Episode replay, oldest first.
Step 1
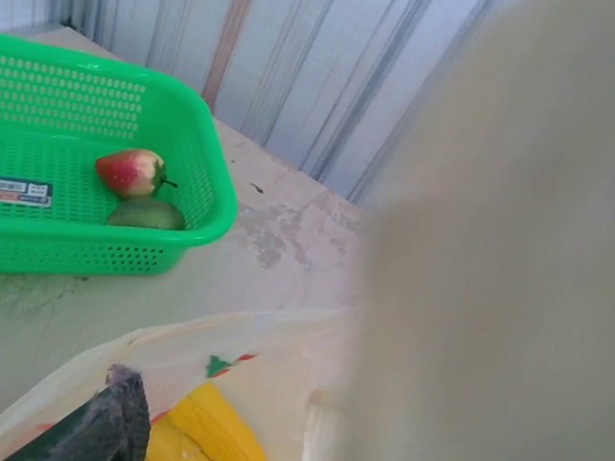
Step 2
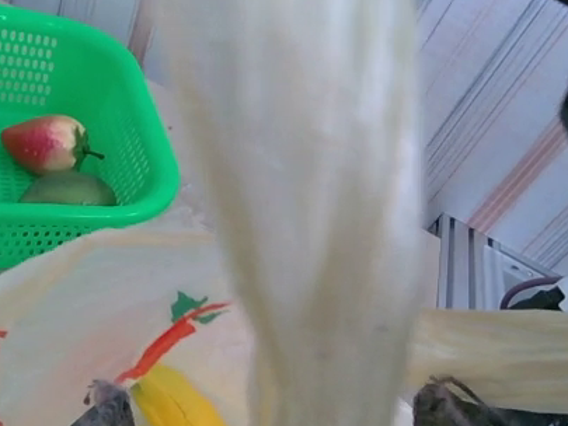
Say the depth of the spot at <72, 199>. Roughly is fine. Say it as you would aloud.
Forty-one centimetres
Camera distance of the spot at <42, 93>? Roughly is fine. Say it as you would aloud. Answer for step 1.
Forty-nine centimetres
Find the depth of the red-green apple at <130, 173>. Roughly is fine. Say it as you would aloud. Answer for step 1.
Forty-seven centimetres
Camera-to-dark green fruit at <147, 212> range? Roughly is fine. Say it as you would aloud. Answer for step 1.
Forty-two centimetres
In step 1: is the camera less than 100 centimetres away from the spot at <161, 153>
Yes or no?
Yes
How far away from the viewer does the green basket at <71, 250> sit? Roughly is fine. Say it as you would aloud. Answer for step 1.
Thirty-seven centimetres
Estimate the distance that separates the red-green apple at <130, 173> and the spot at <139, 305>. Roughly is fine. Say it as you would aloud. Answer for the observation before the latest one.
Fourteen centimetres
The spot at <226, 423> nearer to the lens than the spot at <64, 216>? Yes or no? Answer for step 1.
Yes
